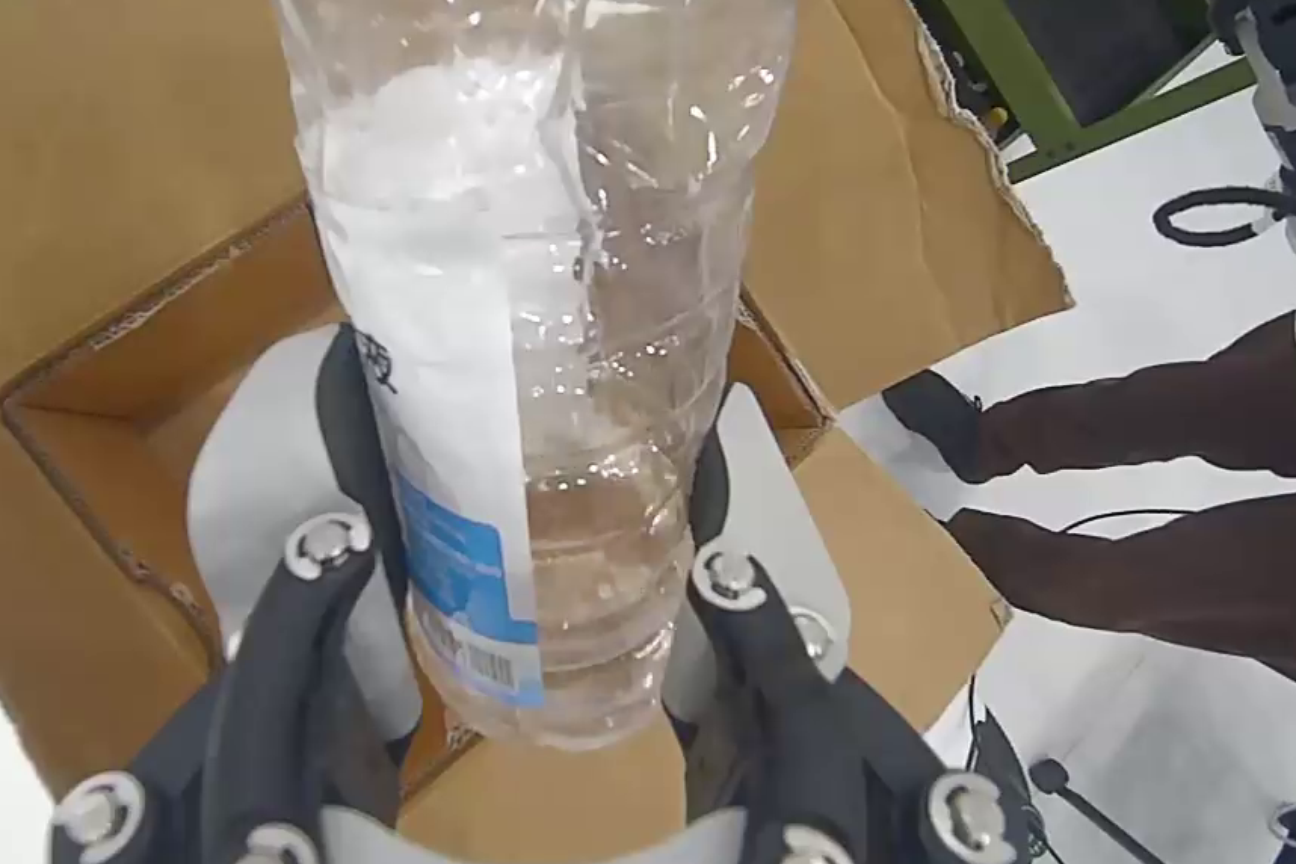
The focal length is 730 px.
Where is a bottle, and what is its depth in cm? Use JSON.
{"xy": [530, 233], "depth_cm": 8.0}
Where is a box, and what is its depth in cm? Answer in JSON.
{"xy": [56, 95], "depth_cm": 23.2}
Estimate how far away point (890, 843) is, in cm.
6.9
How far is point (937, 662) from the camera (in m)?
0.321
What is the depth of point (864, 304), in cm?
34.4
